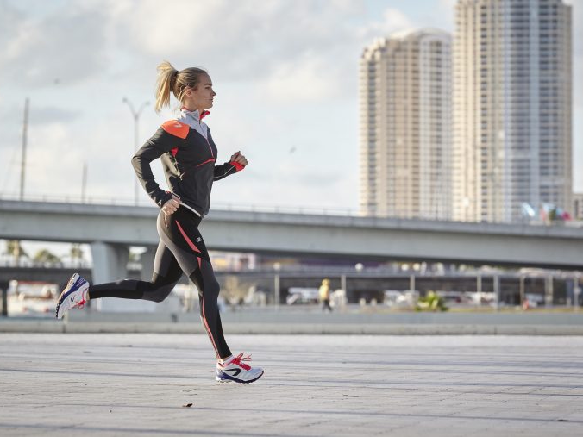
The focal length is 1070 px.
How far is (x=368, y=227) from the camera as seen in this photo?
184 ft

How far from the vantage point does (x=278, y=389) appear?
22.2 ft

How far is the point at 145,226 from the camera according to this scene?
56088mm

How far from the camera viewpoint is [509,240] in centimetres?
5698

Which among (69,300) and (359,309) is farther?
(359,309)

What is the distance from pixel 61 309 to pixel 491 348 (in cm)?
657

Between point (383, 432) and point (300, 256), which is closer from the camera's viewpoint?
point (383, 432)

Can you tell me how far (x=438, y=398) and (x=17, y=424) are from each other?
2482mm

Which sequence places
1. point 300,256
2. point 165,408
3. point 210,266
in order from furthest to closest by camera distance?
point 300,256 > point 210,266 > point 165,408

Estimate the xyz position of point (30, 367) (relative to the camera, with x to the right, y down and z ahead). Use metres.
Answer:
(-2.13, 1.22, 8.74)

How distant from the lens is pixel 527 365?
30.0 feet

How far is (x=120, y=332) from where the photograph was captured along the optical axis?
19397mm

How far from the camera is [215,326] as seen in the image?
7540 millimetres

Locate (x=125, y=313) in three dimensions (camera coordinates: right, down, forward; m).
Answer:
(-5.53, 3.16, 35.65)

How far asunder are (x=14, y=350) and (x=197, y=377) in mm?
4764

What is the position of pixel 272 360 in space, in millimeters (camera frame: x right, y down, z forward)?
(-184, 1347, 10139)

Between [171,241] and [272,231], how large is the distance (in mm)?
49072

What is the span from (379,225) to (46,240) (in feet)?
57.6

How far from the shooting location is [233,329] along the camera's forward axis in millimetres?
19019

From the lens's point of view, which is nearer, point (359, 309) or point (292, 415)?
point (292, 415)

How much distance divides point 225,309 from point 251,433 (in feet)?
243

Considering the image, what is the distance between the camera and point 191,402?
227 inches

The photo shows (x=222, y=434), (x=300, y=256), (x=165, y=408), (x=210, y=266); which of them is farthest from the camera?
(x=300, y=256)
